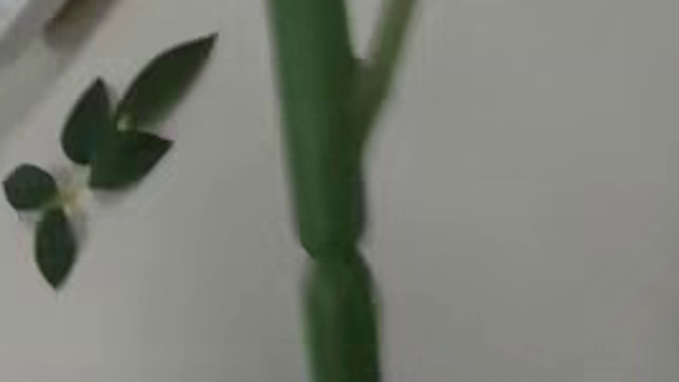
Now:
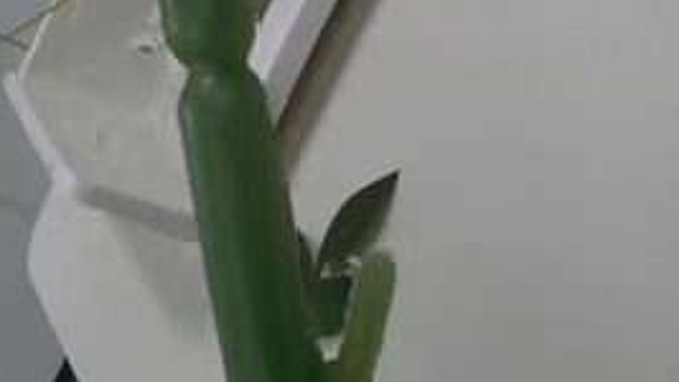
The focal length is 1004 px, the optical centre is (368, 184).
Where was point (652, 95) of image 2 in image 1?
[488, 4]
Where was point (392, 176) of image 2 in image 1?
[209, 40]
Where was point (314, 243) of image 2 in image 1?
[114, 94]
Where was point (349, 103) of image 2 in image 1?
out of view
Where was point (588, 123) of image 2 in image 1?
[420, 20]
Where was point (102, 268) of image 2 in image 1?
out of view
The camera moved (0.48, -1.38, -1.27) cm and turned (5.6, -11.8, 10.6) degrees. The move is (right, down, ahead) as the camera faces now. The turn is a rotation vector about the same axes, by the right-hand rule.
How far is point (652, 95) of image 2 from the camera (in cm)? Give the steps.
Match in image 1: (488, 4)
Lens distortion: small
Without the rotation = (488, 4) rotated by (-5.6, 11.8, -10.6) degrees = (674, 59)
Disparity in y = 59 − 95 = -36 px
Pixels from centre = 59 − 184 = -125 px
Depth = (focal length × move down − pixels from centre × move ahead) ÷ disparity = (1004 × (-1.38) − (-125) × (-1.27)) ÷ (-36) = (-1385.52 − 158.75) ÷ (-36) = -1544.27 ÷ (-36) = 42.9 cm
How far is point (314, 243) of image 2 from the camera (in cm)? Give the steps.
Match in image 1: (114, 94)
Lens distortion: small
Without the rotation = (114, 94) rotated by (-5.6, 11.8, -10.6) degrees = (323, 221)
Disparity in y = 221 − 243 = -22 px
Pixels from centre = 221 − 184 = 37 px
Depth = (focal length × move down − pixels from centre × move ahead) ÷ disparity = (1004 × (-1.38) − 37 × (-1.27)) ÷ (-22) = (-1385.52 − (-46.99)) ÷ (-22) = -1338.53 ÷ (-22) = 60.8 cm
